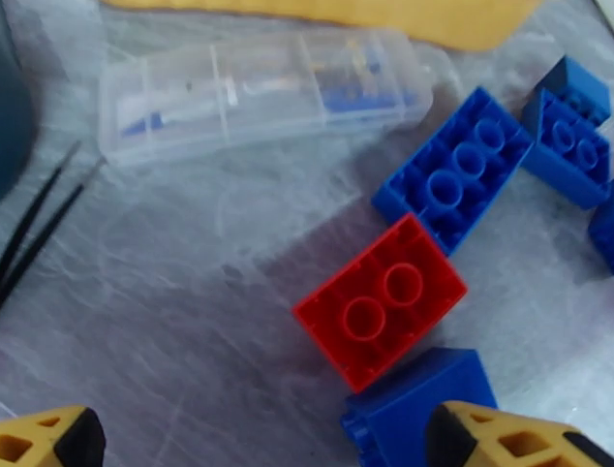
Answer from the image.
Question: Distance between pixel (325, 257) and pixel (107, 85) please
In millimetres, please. Just the number.
Answer: 102

Question: If you stretched a string from pixel (559, 395) straight to the blue brick at (418, 411), how long would it be in millimetres? Just the number.
Answer: 91

Question: Estimate depth: the blue brick at (418, 411). In millimetres, please. Just the number.
Answer: 103

